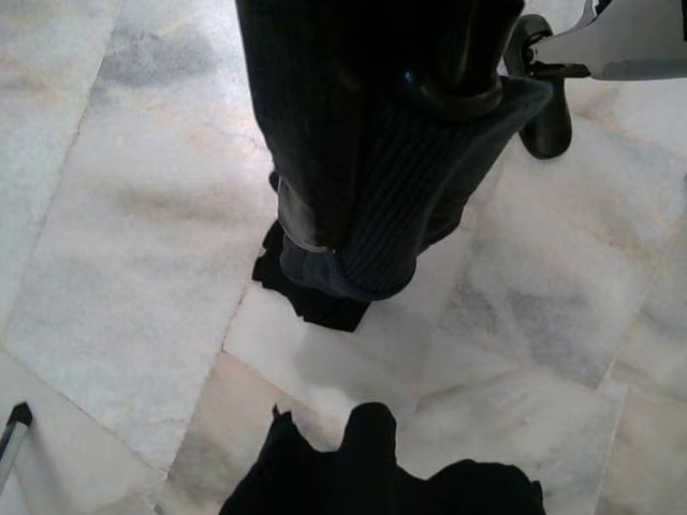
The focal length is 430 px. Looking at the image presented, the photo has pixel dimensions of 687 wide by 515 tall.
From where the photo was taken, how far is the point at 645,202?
1.821 feet

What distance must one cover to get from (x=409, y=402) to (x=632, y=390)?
305 millimetres

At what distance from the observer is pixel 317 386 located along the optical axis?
581 mm

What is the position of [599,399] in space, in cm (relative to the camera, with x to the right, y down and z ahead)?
(34.9, 18.2, 57.5)

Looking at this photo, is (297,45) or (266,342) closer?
(297,45)

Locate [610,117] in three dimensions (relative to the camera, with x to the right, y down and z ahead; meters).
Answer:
(0.348, -0.193, 0.550)

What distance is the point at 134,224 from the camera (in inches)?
23.05

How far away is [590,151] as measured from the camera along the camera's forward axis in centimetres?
55.3

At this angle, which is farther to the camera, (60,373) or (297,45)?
(60,373)

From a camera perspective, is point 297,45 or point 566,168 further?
point 566,168

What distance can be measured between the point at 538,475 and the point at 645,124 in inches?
19.27

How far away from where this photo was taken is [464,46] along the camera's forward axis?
3.50 inches

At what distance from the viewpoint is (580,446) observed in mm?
579

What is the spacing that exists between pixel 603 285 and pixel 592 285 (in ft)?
0.052

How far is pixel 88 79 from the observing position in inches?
22.61

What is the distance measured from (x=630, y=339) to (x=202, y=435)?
0.604 metres

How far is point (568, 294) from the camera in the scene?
0.569 metres

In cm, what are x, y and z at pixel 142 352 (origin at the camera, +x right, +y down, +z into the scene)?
(-28.3, 12.2, 59.7)

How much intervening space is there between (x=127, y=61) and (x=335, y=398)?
538mm

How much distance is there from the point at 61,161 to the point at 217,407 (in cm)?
40.2

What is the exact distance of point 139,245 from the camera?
58.7 centimetres
